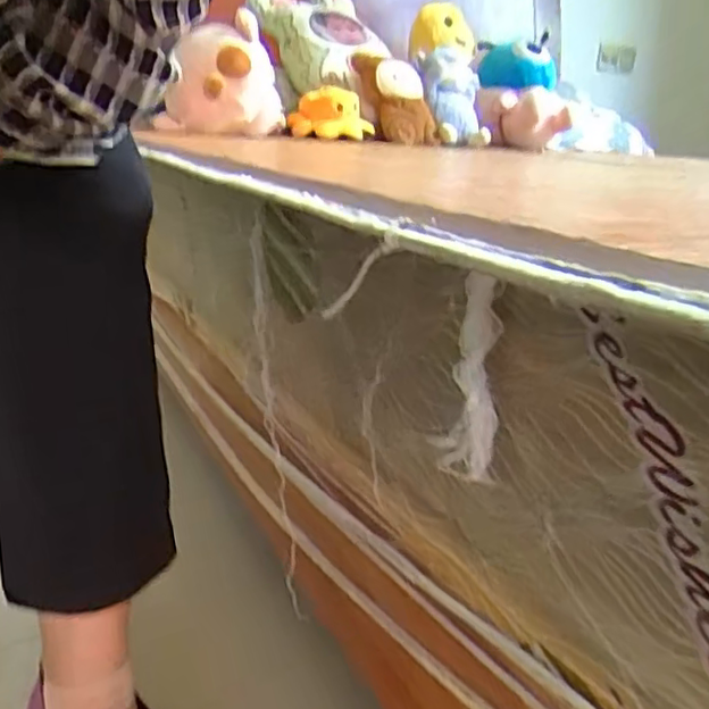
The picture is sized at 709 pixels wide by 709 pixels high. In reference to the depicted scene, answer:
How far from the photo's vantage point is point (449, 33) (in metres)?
1.705

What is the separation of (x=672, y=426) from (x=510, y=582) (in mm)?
114

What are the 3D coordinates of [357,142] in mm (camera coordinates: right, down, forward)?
(6, -417, 1401)

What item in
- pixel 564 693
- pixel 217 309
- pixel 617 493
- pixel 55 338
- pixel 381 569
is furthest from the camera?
pixel 217 309

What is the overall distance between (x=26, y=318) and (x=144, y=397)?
0.280ft

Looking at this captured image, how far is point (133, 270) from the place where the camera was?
0.422m

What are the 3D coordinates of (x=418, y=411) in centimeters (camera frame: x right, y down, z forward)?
(3.2, 2.9, 35.5)

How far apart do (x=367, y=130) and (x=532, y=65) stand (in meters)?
0.566

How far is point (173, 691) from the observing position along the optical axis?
605mm

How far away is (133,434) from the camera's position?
18.28 inches

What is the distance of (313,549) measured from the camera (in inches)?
18.93

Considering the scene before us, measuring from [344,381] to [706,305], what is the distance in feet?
0.995

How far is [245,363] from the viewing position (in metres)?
0.574

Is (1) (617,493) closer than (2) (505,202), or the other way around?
(1) (617,493)

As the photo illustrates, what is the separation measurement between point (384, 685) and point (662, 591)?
22.9cm

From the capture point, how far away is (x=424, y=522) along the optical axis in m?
0.357

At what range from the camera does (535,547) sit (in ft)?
0.930

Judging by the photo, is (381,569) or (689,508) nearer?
(689,508)

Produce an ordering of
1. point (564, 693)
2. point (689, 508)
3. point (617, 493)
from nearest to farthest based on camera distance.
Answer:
point (689, 508) → point (617, 493) → point (564, 693)

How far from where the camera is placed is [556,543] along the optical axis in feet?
0.893

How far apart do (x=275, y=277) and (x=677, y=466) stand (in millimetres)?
344

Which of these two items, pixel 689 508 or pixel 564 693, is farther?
pixel 564 693

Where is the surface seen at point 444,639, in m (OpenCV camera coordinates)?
(0.044, 0.138, 0.344)
